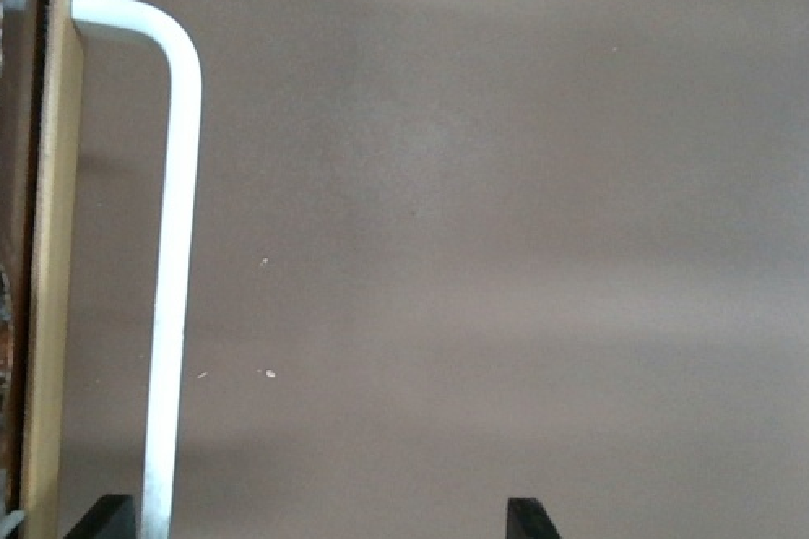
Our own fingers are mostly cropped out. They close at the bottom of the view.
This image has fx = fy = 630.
hand move to the white bar handle at (x=101, y=15):
Left 4 centimeters, up 12 centimeters, back 2 centimeters
